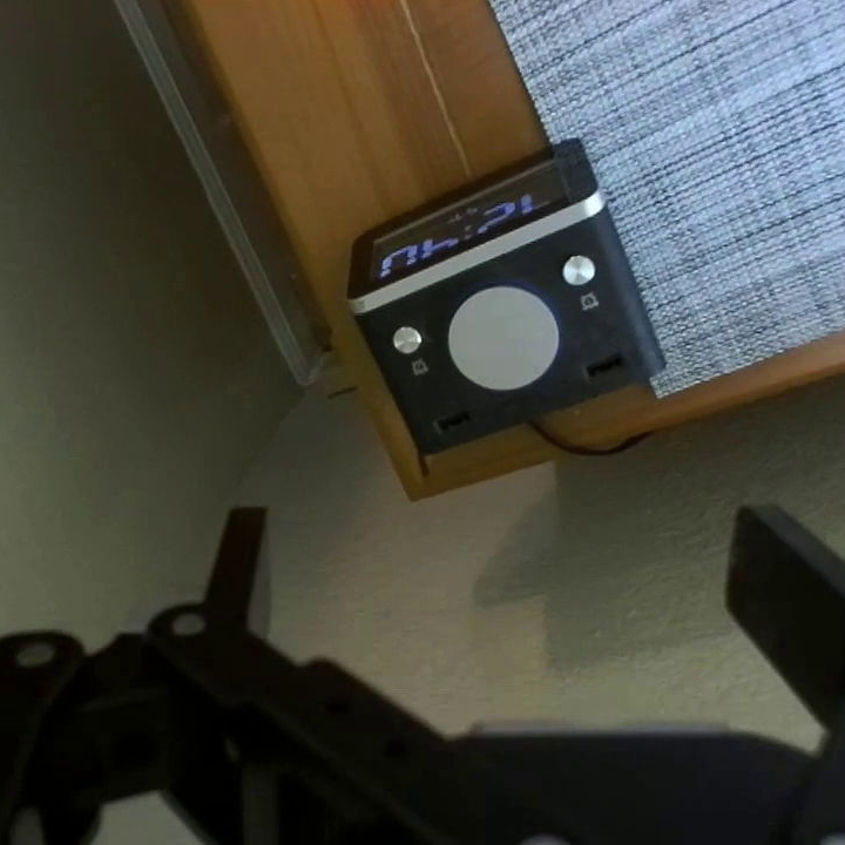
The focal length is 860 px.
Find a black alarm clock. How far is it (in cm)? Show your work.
Location: (513, 271)
Edges: (367, 351), (624, 255)
Apparent span = sqrt((624 - 367)^2 + (351 - 255)^2) = 274 px
Physical span: about 9.6 cm
Distance = focal length * physical span / apparent span = 860 * 9.6 / 274 = 30.1 cm
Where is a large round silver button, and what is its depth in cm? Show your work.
Location: (504, 339)
Edges: (447, 339), (559, 339)
Apparent span = 559 - 447 = 112 px
Physical span: about 3.9 cm
Distance = focal length * physical span / apparent span = 860 * 3.9 / 112 = 29.9 cm
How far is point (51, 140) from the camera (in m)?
0.649
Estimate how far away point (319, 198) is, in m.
0.369
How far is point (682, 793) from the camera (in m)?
0.087
